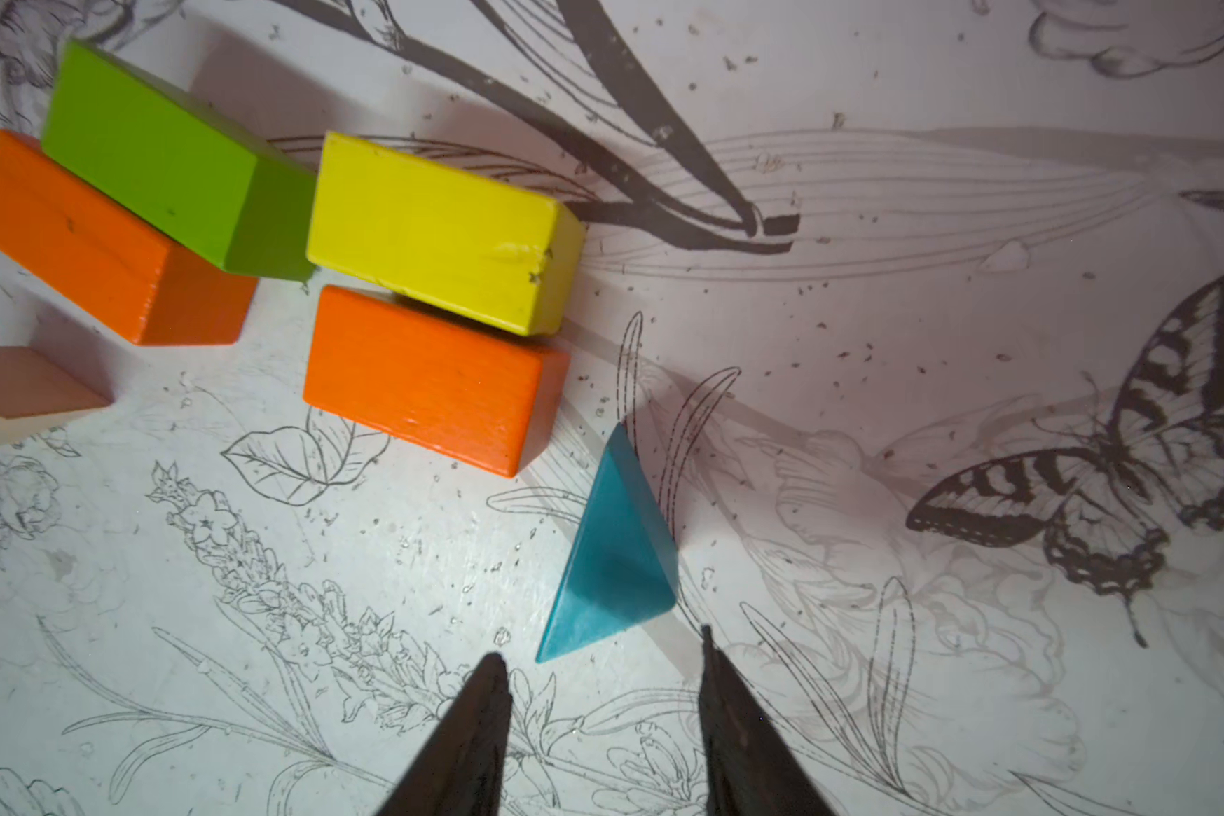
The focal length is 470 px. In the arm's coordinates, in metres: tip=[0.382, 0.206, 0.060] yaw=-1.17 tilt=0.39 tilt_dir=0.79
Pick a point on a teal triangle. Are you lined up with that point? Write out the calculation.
Teal triangle: pixel (620, 579)
Spot straight below the gripper: (616, 623)
Gap right in the picture ≈ 0.002 m
Gap up in the picture ≈ 0.011 m
Picture right, in the arm's axes = (cos(yaw), sin(yaw)) = (cos(-1.17), sin(-1.17)) = (0.390, -0.921)
Picture up, in the arm's axes = (-sin(yaw), cos(yaw)) = (0.921, 0.390)
Move = gap right · picture right + gap up · picture up = 0.002 · (0.390, -0.921) + 0.011 · (0.921, 0.390) = (0.011, 0.002) m
Goal = tip + move = (0.382, 0.206) + (0.011, 0.002) = (0.393, 0.208) m
Length of the move = √(0.011² + 0.002²) = 0.011 m
Lined up (within 0.02 m)? 0.011 < 0.02, so yes
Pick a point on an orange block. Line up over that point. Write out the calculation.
Orange block: pixel (129, 275)
Spot straight below the gripper: (616, 623)
Gap right in the picture ≈ -0.131 m
Gap up in the picture ≈ 0.080 m
Picture right, in the arm's axes = (cos(yaw), sin(yaw)) = (cos(-1.17), sin(-1.17)) = (0.390, -0.921)
Picture up, in the arm's axes = (-sin(yaw), cos(yaw)) = (0.921, 0.390)
Move = gap right · picture right + gap up · picture up = -0.131 · (0.390, -0.921) + 0.080 · (0.921, 0.390) = (0.023, 0.152) m
Goal = tip + move = (0.382, 0.206) + (0.023, 0.152) = (0.405, 0.358) m
Length of the move = √(0.023² + 0.152²) = 0.154 m
Already lined up (within 0.02 m)? 0.154 ≥ 0.02, so no
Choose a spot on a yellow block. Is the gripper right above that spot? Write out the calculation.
Yellow block: pixel (470, 243)
Spot straight below the gripper: (616, 623)
Gap right in the picture ≈ -0.035 m
Gap up in the picture ≈ 0.086 m
Picture right, in the arm's axes = (cos(yaw), sin(yaw)) = (cos(-1.17), sin(-1.17)) = (0.390, -0.921)
Picture up, in the arm's axes = (-sin(yaw), cos(yaw)) = (0.921, 0.390)
Move = gap right · picture right + gap up · picture up = -0.035 · (0.390, -0.921) + 0.086 · (0.921, 0.390) = (0.066, 0.066) m
Goal = tip + move = (0.382, 0.206) + (0.066, 0.066) = (0.448, 0.272) m
Length of the move = √(0.066² + 0.066²) = 0.093 m
Lined up (within 0.02 m)? 0.093 ≥ 0.02, so no
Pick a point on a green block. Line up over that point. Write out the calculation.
Green block: pixel (176, 162)
Spot straight below the gripper: (616, 623)
Gap right in the picture ≈ -0.112 m
Gap up in the picture ≈ 0.106 m
Picture right, in the arm's axes = (cos(yaw), sin(yaw)) = (cos(-1.17), sin(-1.17)) = (0.390, -0.921)
Picture up, in the arm's axes = (-sin(yaw), cos(yaw)) = (0.921, 0.390)
Move = gap right · picture right + gap up · picture up = -0.112 · (0.390, -0.921) + 0.106 · (0.921, 0.390) = (0.054, 0.144) m
Goal = tip + move = (0.382, 0.206) + (0.054, 0.144) = (0.436, 0.350) m
Length of the move = √(0.054² + 0.144²) = 0.154 m
Already lined up (within 0.02 m)? 0.154 ≥ 0.02, so no
